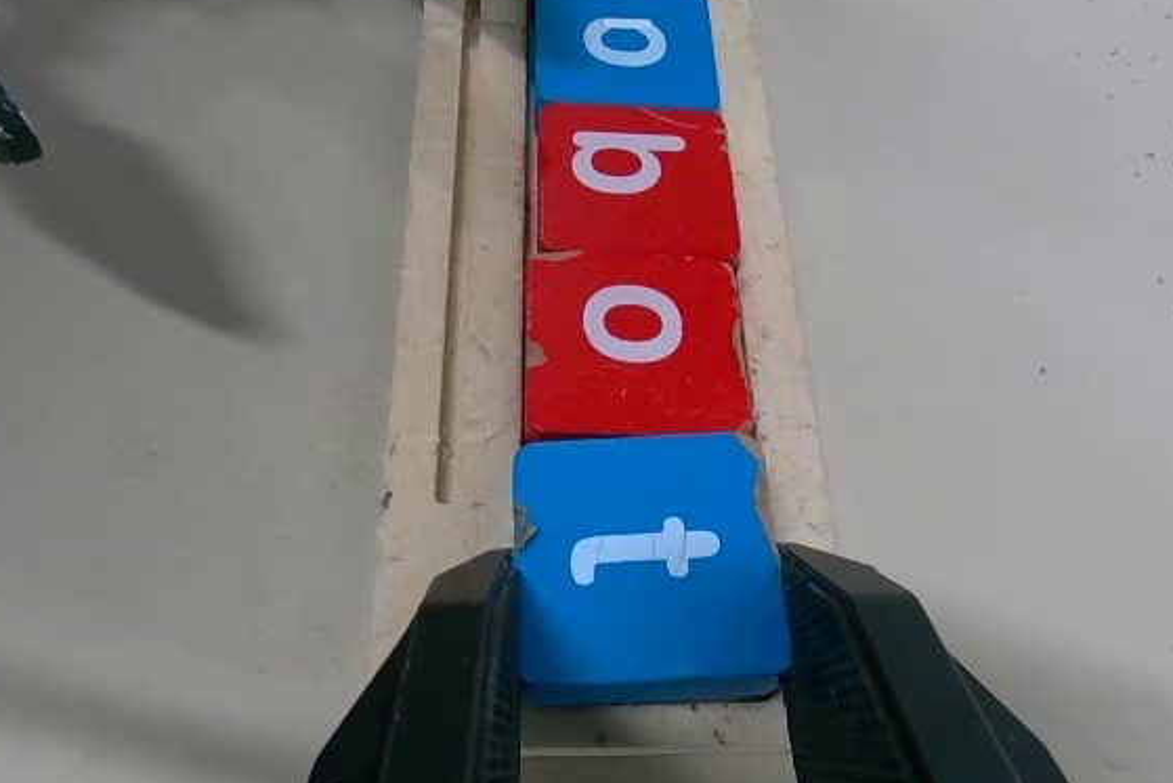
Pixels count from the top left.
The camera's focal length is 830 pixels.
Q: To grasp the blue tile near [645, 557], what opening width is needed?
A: 2.8 centimeters
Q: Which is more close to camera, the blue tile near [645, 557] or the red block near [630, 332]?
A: the blue tile
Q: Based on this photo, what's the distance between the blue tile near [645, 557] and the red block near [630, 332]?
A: 3.5 centimeters
